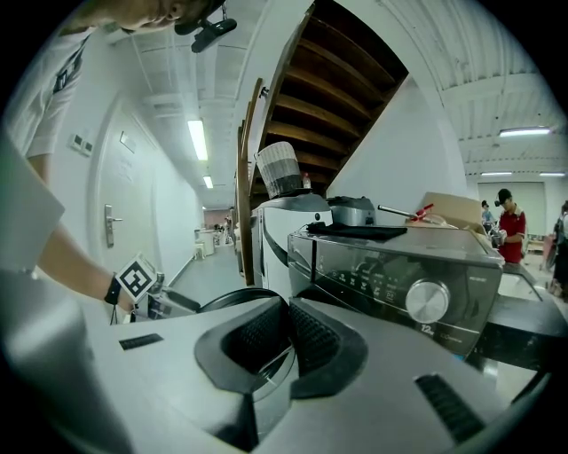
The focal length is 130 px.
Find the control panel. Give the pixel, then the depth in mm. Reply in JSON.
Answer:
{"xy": [374, 271], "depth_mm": 222}

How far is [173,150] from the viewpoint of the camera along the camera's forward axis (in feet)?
6.251

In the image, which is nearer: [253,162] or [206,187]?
[253,162]

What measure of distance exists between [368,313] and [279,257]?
0.702 metres

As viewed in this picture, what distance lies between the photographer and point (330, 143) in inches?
56.83

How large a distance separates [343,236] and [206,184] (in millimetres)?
4219

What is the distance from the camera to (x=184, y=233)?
2649 millimetres

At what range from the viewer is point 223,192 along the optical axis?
386.8 cm

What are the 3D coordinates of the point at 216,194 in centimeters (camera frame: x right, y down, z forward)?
(-209.8, -111.5, 382.4)

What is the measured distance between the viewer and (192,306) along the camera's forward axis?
0.937ft

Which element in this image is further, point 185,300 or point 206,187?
point 206,187

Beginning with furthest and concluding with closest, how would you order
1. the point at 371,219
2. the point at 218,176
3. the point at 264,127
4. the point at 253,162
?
the point at 218,176 > the point at 253,162 > the point at 371,219 > the point at 264,127

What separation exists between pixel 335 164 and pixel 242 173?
1.327 meters

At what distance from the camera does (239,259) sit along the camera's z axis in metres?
2.182

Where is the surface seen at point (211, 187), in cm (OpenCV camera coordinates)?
(-220.0, -131.5, 370.0)

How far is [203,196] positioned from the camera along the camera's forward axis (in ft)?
11.981

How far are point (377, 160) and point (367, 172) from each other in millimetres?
202

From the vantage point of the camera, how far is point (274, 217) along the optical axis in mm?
912
